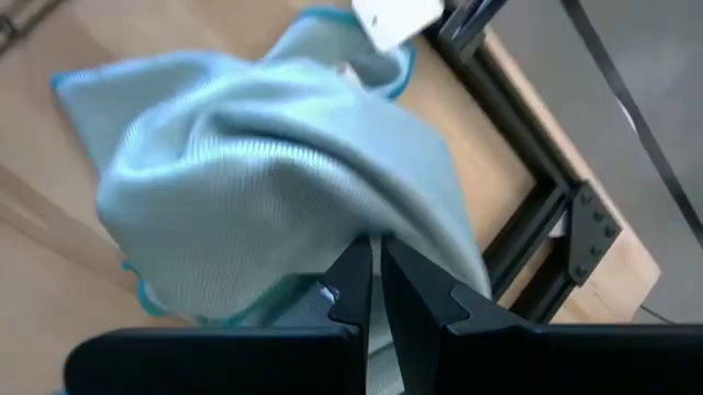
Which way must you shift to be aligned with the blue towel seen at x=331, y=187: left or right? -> left
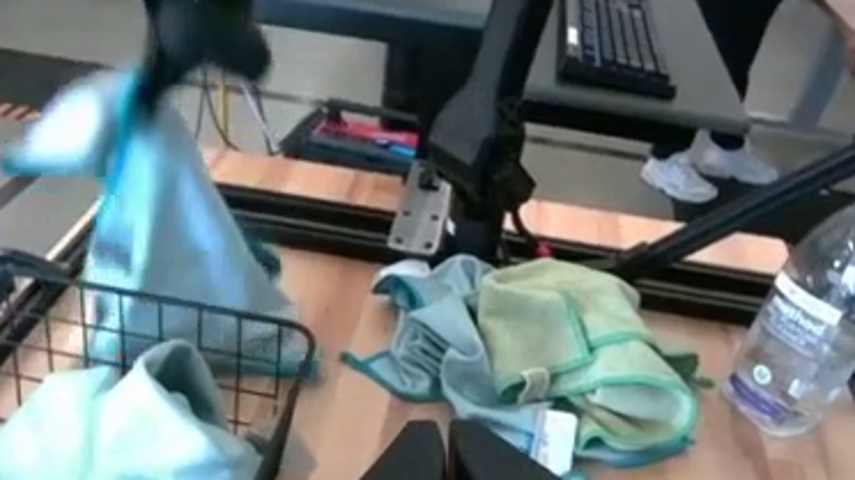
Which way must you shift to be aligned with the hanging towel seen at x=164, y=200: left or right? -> left
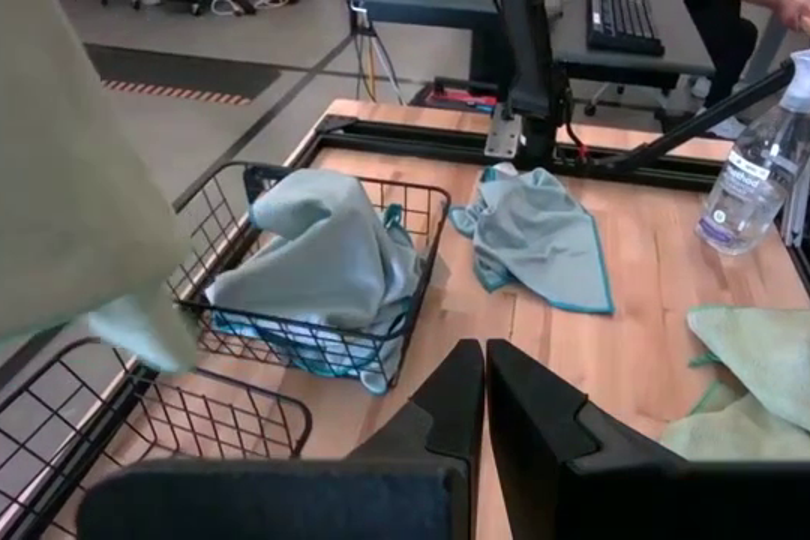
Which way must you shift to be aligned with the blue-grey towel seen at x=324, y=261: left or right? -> left
